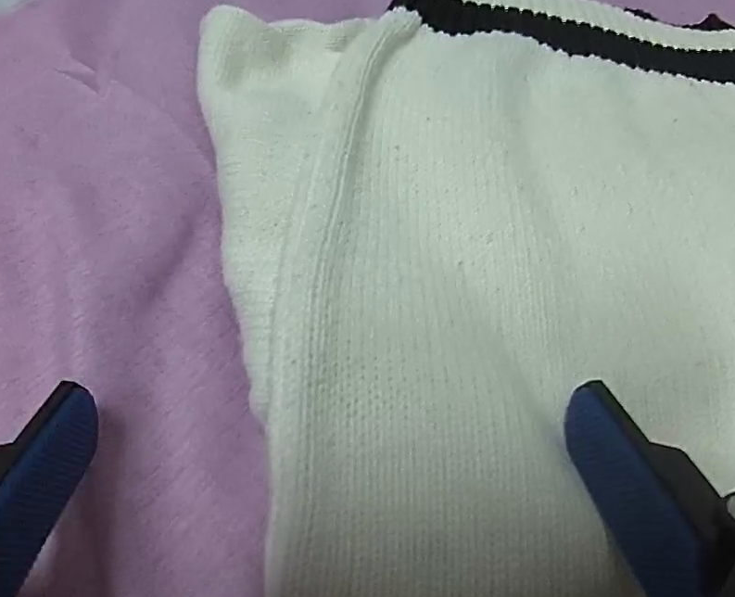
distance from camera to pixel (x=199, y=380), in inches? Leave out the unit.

5.1

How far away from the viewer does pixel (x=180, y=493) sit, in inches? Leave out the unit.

4.5

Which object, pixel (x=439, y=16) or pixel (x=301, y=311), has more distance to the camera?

pixel (x=439, y=16)

